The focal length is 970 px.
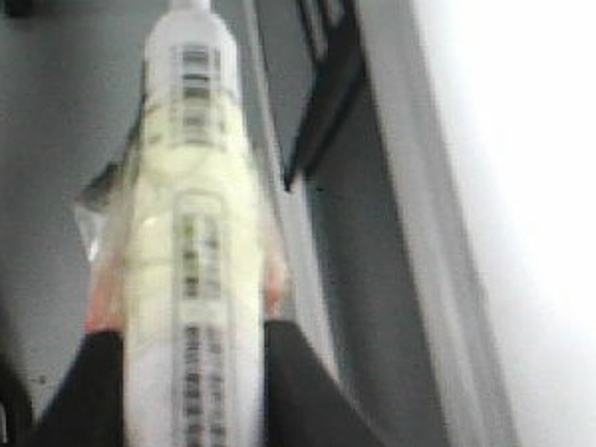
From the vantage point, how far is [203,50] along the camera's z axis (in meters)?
0.13

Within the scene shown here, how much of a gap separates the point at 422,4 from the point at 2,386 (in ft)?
2.79

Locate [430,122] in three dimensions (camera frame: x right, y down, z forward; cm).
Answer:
(4.1, -3.1, 30.5)

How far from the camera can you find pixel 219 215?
0.363ft

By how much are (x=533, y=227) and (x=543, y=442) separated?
56 mm

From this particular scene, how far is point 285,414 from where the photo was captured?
0.10 m

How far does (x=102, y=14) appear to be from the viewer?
122.3 centimetres

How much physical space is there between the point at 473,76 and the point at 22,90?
0.98m

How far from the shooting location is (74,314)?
1109mm

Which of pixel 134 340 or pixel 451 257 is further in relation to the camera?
pixel 451 257

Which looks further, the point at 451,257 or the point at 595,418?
the point at 451,257

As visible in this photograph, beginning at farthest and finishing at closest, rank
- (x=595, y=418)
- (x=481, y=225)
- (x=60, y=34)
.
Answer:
1. (x=60, y=34)
2. (x=481, y=225)
3. (x=595, y=418)

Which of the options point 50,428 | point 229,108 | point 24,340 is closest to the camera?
point 50,428

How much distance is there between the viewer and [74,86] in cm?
119.3

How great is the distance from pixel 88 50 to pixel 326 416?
1170 millimetres

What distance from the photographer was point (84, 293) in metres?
1.12

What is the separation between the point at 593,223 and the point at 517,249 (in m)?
0.03

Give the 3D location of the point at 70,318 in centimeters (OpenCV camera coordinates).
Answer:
(-26.0, 11.0, 110.7)

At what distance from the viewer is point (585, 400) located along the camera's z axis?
10.32 inches

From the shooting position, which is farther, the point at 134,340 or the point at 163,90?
the point at 163,90

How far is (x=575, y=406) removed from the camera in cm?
26.4

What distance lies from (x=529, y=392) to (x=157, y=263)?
190mm

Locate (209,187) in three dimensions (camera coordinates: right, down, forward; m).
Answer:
(-0.010, -0.004, 0.113)
